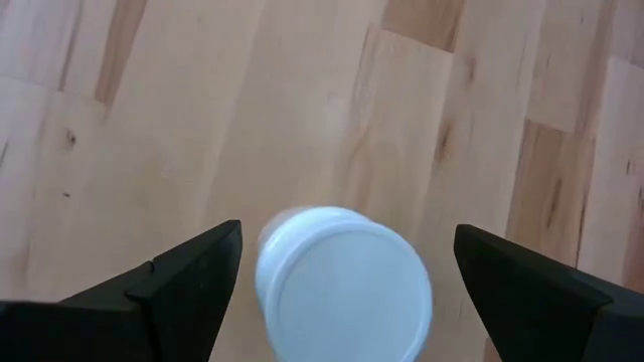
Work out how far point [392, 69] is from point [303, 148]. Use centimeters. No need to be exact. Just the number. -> 6
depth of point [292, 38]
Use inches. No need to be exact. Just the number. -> 5
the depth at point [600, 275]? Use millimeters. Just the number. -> 162
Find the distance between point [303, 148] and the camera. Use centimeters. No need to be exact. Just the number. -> 14
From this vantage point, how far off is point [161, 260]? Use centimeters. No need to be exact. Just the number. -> 7
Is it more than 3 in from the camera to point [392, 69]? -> Yes
